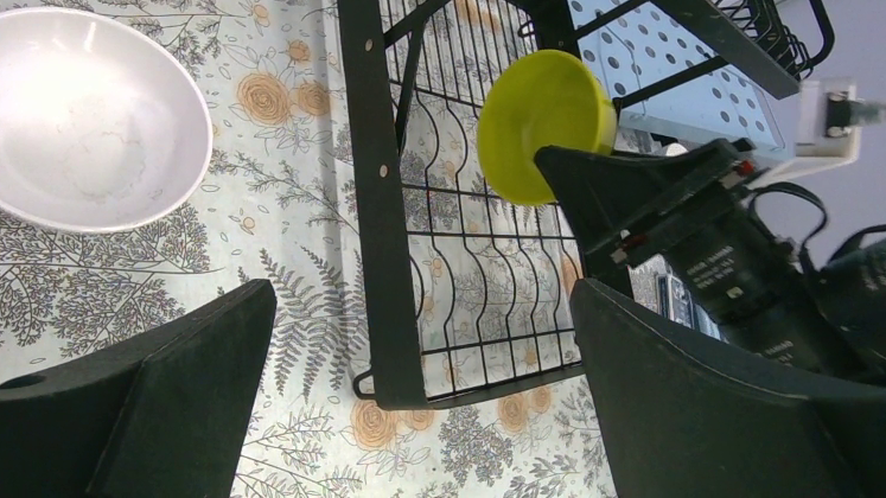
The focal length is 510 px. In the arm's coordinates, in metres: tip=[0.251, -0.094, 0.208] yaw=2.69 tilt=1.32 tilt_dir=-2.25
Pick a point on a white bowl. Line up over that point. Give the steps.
White bowl: pixel (69, 119)
Spot straight below the gripper: (198, 343)
Gap right in the image ≈ -0.088 m
Gap up in the image ≈ 0.110 m
Image right, in the arm's axes = (cos(yaw), sin(yaw)) = (cos(2.69), sin(2.69)) = (-0.900, 0.436)
Image up, in the arm's axes = (-sin(yaw), cos(yaw)) = (-0.436, -0.900)
Move = gap right * image right + gap up * image up = -0.088 * (-0.900, 0.436) + 0.110 * (-0.436, -0.900) = (0.031, -0.137) m
Goal = tip + move = (0.251, -0.094) + (0.031, -0.137) = (0.282, -0.231) m
Length of the move = sqrt(0.031^2 + (-0.137)^2) = 0.140 m
Already lined up (within 0.02 m)? 0.140 >= 0.02, so no
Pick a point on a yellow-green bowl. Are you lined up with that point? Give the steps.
Yellow-green bowl: pixel (547, 107)
Spot straight below the gripper: (198, 343)
Gap right in the image ≈ 0.189 m
Gap up in the image ≈ 0.179 m
Image right, in the arm's axes = (cos(yaw), sin(yaw)) = (cos(2.69), sin(2.69)) = (-0.900, 0.436)
Image up, in the arm's axes = (-sin(yaw), cos(yaw)) = (-0.436, -0.900)
Move = gap right * image right + gap up * image up = 0.189 * (-0.900, 0.436) + 0.179 * (-0.436, -0.900) = (-0.248, -0.079) m
Goal = tip + move = (0.251, -0.094) + (-0.248, -0.079) = (0.003, -0.173) m
Length of the move = sqrt((-0.248)^2 + (-0.079)^2) = 0.260 m
Lined up (within 0.02 m)? 0.260 >= 0.02, so no
